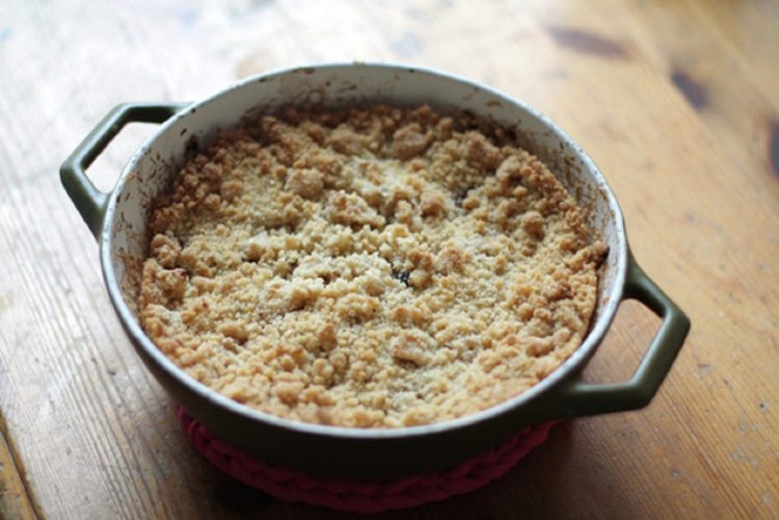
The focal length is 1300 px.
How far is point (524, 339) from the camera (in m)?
0.61
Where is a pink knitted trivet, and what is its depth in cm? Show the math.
Location: (364, 490)
Endpoints: (192, 443), (535, 446)
Span in the image = sqrt((535 - 192)^2 + (446 - 443)^2) = 343 px
Actual span ≈ 15.4 cm
Depth = focal length * actual span / span in the image = 1300 * 15.4 / 343 = 58.4 cm
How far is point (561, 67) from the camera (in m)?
0.84
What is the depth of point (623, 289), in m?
0.59
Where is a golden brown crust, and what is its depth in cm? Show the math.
Location: (367, 268)
Endpoints: (145, 262), (594, 275)
Span in the image = sqrt((594 - 145)^2 + (275 - 262)^2) = 449 px
Actual span ≈ 22.2 cm
Depth = focal length * actual span / span in the image = 1300 * 22.2 / 449 = 64.3 cm
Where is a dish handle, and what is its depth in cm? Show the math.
Location: (647, 367)
Endpoints: (564, 417), (672, 303)
Span in the image = sqrt((672 - 564)^2 + (417 - 303)^2) = 157 px
Actual span ≈ 6.8 cm
Depth = focal length * actual span / span in the image = 1300 * 6.8 / 157 = 56.3 cm
